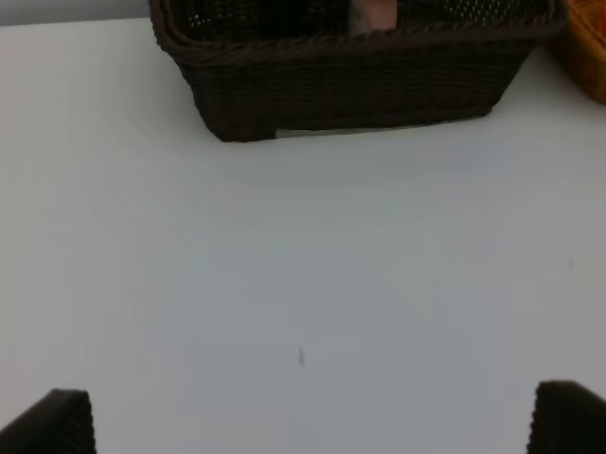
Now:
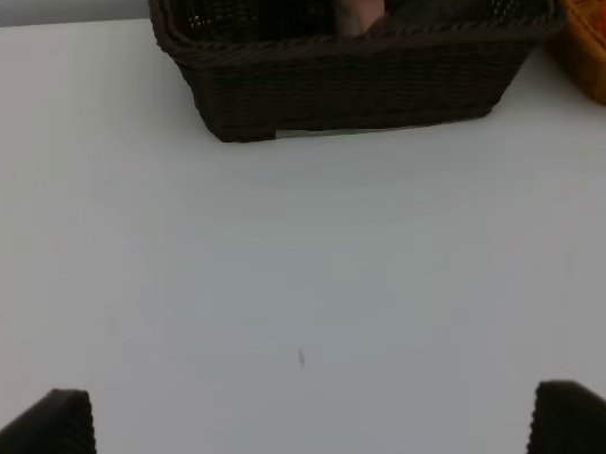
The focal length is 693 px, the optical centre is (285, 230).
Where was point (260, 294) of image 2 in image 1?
[260, 294]
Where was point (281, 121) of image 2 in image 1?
[281, 120]
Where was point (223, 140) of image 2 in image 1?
[223, 140]
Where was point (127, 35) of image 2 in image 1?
[126, 35]
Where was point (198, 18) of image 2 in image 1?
[198, 17]
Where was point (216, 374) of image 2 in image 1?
[216, 374]
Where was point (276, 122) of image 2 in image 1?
[277, 122]
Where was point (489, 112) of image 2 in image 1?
[489, 111]
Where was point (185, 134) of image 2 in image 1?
[185, 133]
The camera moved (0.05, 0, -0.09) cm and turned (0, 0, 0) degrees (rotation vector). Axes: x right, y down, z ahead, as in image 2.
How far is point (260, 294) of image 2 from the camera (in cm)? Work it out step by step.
Same point in image 1: (260, 294)
Lens distortion: small
With the camera's turn undone = (260, 294) rotated by (0, 0, 0) degrees = (260, 294)
Disparity in x = 260 - 260 = 0 px, too small to triangulate
Depth ≈ 45.5 cm
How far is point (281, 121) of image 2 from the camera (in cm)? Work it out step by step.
Same point in image 1: (281, 120)
Lens distortion: small
With the camera's turn undone = (281, 120) rotated by (0, 0, 0) degrees = (281, 120)
Disparity in y = 120 - 121 = -1 px, too small to triangulate
Depth ≈ 53.4 cm
